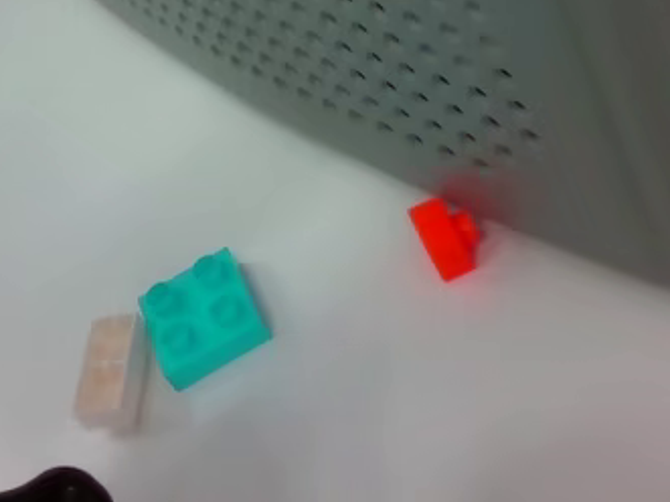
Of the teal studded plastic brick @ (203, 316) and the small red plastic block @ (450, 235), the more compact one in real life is the small red plastic block.
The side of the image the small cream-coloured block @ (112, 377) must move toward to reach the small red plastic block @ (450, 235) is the right.
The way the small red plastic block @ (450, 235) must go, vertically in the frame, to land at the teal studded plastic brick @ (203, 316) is down.
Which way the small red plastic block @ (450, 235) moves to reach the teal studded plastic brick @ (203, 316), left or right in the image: left.
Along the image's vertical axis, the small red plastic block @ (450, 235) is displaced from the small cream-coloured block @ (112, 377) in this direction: up.
